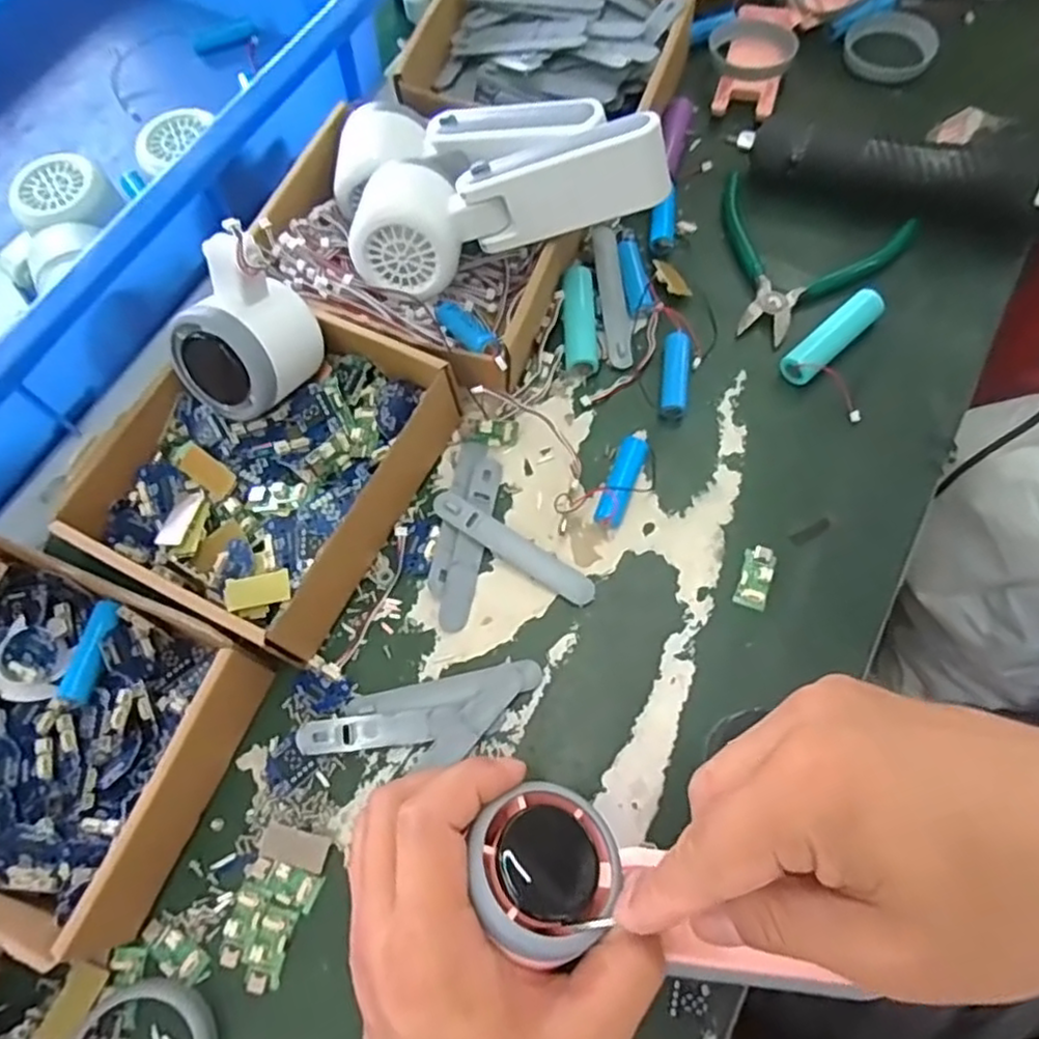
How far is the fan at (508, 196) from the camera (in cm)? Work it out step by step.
Edges: (348, 242), (670, 179)
Real size parallel to the image plane ≈ 17.1 cm
Size in pixels = √((670 − 348)² + (242 − 179)²) = 328 px
Focal length ≈ 700 px
Distance = focal length × real size / size in pixels = 700 × 17.1 / 328 = 36.5 cm
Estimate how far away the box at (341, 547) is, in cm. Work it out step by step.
Edges: (360, 326), (182, 609)
Real size parallel to the image plane ≈ 17.3 cm
Size in pixels = √((360 − 182)² + (609 − 326)²) = 334 px
Distance = focal length × real size / size in pixels = 700 × 17.3 / 334 = 36.3 cm
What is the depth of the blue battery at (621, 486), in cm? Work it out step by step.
Edges: (640, 431), (604, 527)
Real size parallel to the image plane ≈ 5.4 cm
Size in pixels = √((640 − 604)² + (527 − 431)²) = 103 px
Distance = focal length × real size / size in pixels = 700 × 5.4 / 103 = 36.7 cm
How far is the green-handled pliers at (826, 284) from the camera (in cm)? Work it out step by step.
Edges: (722, 225), (918, 225)
Real size parallel to the image plane ≈ 11.6 cm
Size in pixels = 918 − 722 = 196 px
Distance = focal length × real size / size in pixels = 700 × 11.6 / 196 = 41.4 cm
